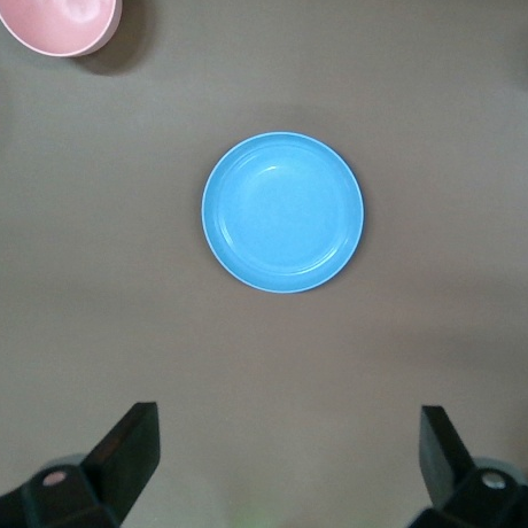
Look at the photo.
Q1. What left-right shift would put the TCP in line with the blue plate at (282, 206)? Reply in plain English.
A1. Seen from the wrist camera, the blue plate is offset from the fingertips by 36 mm left.

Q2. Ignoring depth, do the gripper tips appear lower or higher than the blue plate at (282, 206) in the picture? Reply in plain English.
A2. The gripper tips are lower in the picture.

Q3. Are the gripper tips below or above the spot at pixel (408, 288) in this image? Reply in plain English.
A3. In the image, the gripper tips are below the spot at pixel (408, 288).

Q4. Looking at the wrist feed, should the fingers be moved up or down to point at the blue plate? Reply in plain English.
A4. To face the blue plate head-on, the arm should shift in its camera frame up.

